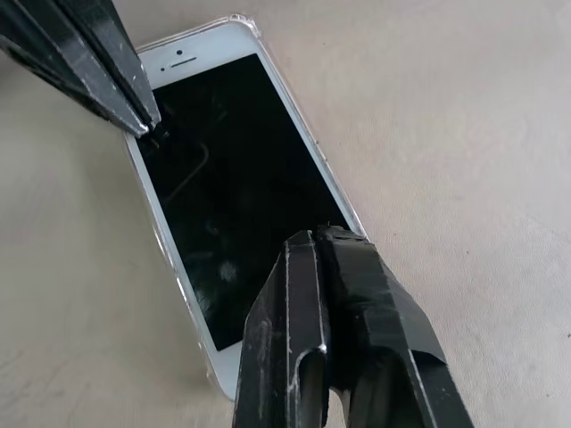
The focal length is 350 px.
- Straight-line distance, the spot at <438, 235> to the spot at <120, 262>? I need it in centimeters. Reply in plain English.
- About 11 centimetres apart.
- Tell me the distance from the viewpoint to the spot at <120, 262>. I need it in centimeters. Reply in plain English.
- It's 12 centimetres away.
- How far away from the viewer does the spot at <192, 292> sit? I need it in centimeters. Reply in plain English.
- It's 11 centimetres away.
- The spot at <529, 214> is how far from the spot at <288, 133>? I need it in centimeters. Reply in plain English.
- Roughly 10 centimetres.
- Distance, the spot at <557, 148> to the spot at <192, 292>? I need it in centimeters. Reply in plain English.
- My estimate is 16 centimetres.
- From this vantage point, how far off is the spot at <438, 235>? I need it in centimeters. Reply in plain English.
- 13 centimetres from the camera.
